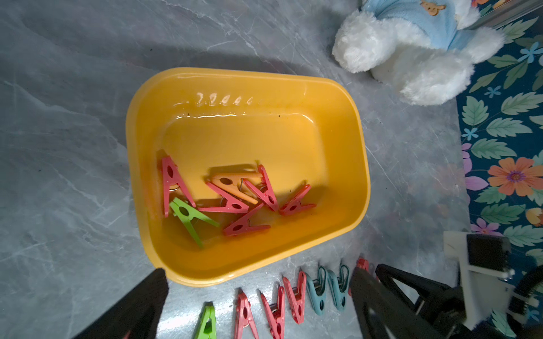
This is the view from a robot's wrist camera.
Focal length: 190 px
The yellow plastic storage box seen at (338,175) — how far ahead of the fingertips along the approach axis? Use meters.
About 0.170 m.
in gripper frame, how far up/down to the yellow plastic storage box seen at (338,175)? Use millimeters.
37 mm down.
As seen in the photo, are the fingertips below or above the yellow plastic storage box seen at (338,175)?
Below.
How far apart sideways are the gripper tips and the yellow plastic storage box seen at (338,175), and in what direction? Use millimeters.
105 mm right.
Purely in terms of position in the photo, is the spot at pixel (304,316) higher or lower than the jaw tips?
Lower.
